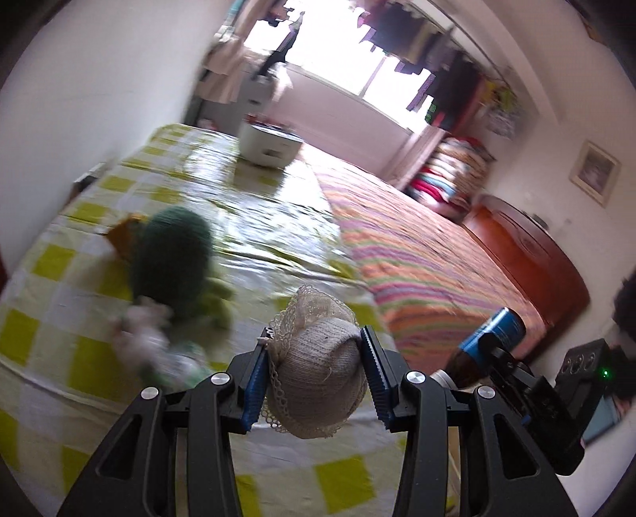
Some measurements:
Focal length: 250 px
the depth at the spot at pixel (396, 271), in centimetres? 55.8 cm.
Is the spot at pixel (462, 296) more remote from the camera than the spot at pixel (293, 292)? Yes.
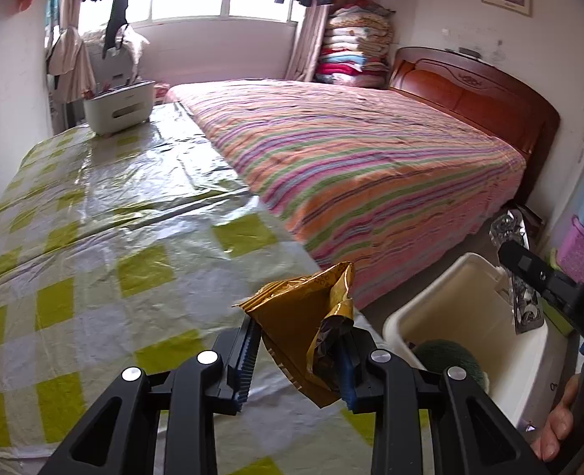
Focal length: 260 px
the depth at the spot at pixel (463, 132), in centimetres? 117.9 cm.
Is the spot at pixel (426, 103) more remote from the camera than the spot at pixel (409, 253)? Yes.
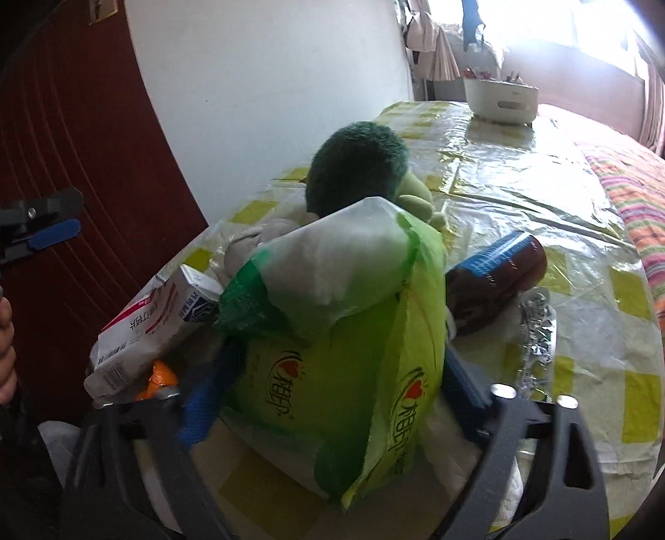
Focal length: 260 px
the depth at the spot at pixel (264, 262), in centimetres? 9.0 cm.
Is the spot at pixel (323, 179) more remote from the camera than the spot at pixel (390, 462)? Yes.
